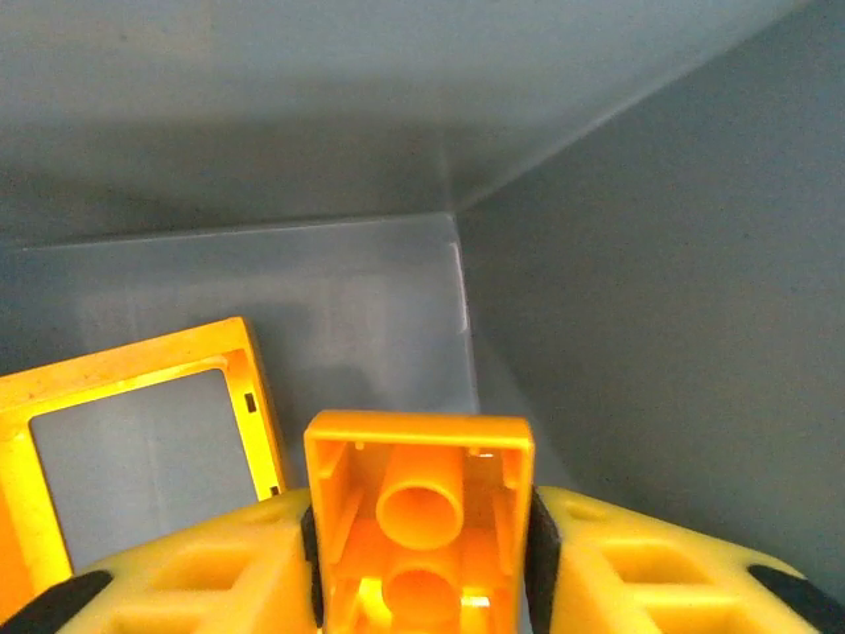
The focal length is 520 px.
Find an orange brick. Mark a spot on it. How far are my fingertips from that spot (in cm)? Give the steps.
Where the fingertips would meet: at (424, 514), depth ≈ 9.3 cm
Orange brick: at (420, 449), depth ≈ 7.7 cm
Ahead = object depth - fingertip depth = 7.7 - 9.3 = -1.6 cm
Right of the fingertips ≈ -0.1 cm
Down from the fingertips ≈ -1.6 cm
Total distance = sqrt(ahead^2 + right^2 + down^2) = sqrt((-1.6)^2 + (-0.1)^2 + (-1.6)^2) = 2.3 cm
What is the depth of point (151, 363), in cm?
10.3
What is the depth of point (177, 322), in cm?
12.9
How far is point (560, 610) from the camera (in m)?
0.071
